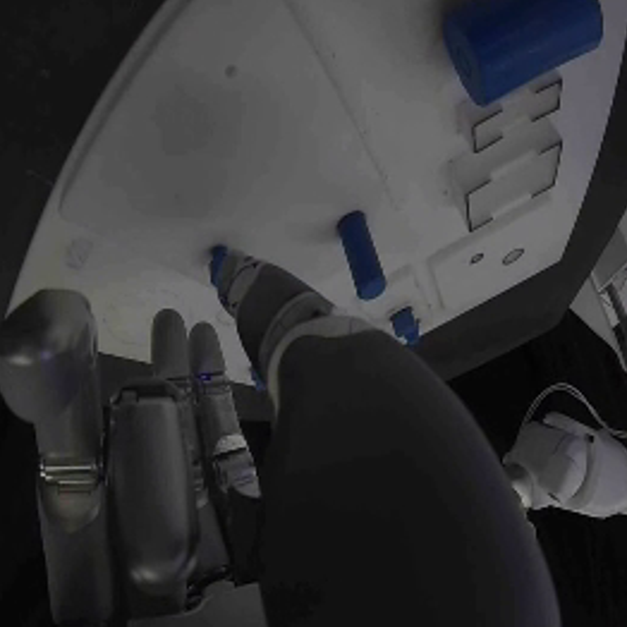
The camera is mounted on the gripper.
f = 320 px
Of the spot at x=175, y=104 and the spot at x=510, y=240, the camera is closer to the spot at x=175, y=104.
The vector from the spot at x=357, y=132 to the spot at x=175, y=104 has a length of 2.9 in.
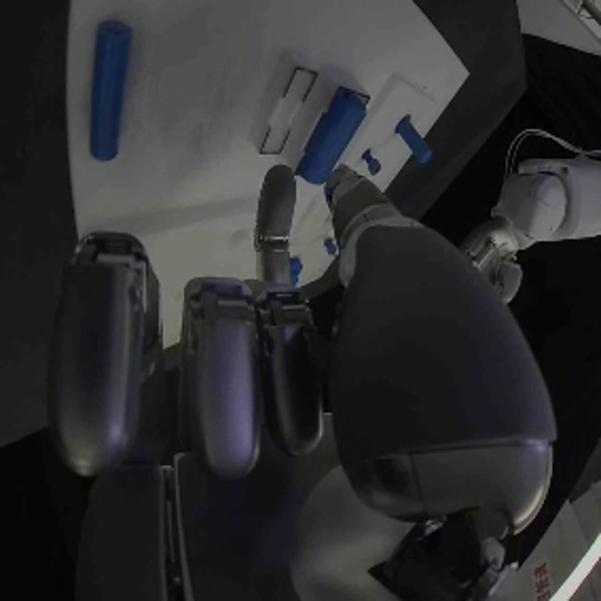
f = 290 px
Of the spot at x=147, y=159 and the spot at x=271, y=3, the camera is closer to the spot at x=271, y=3.
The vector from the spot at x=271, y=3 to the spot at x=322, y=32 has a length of 1.6 in.
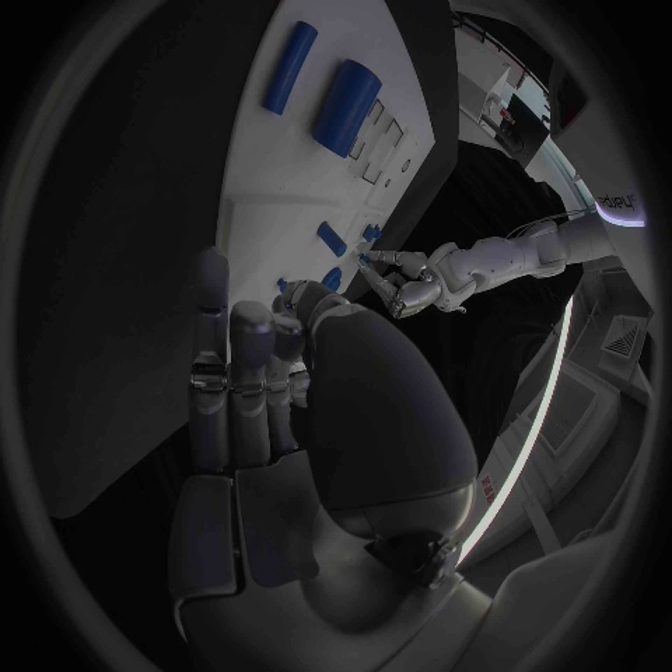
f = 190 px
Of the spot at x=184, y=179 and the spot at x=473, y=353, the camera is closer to the spot at x=184, y=179.
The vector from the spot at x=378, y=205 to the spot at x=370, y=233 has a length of 1.7 in.
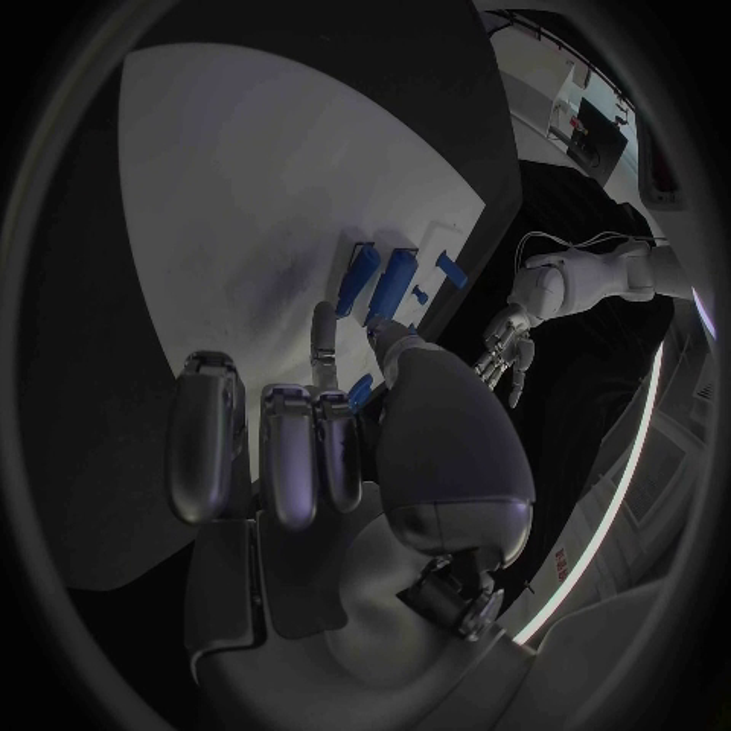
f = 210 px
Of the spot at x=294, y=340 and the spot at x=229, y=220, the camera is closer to the spot at x=229, y=220.
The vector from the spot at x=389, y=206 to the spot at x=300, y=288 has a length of 3.5 in.
